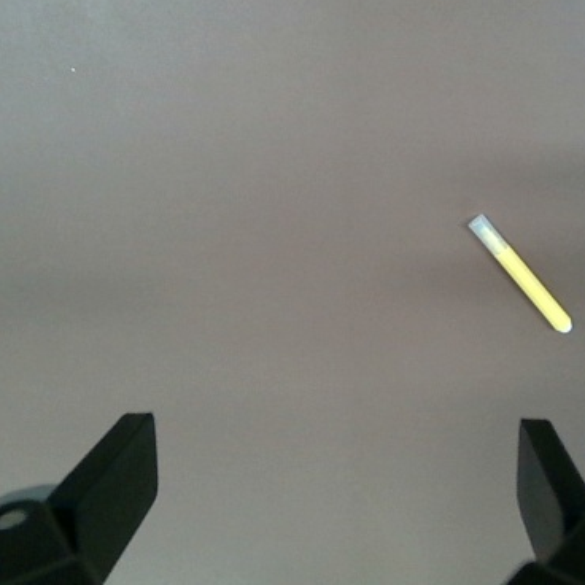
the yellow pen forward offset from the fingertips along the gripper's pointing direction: 366 mm
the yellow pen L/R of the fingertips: Right
